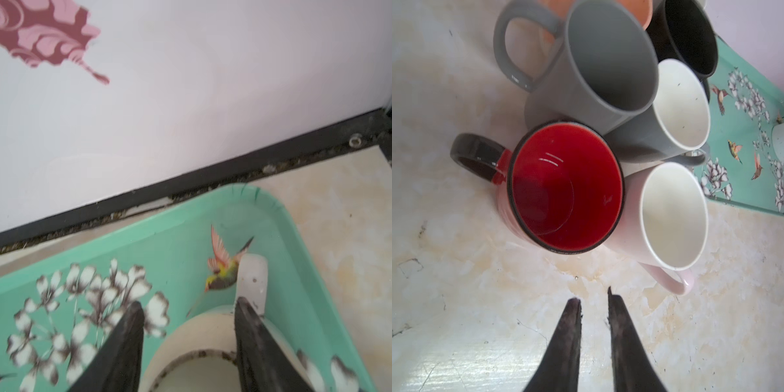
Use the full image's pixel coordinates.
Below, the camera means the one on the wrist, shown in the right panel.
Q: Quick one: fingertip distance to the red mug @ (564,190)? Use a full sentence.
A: Measured at the fingertips, my distance to the red mug @ (564,190) is 15.1 centimetres.
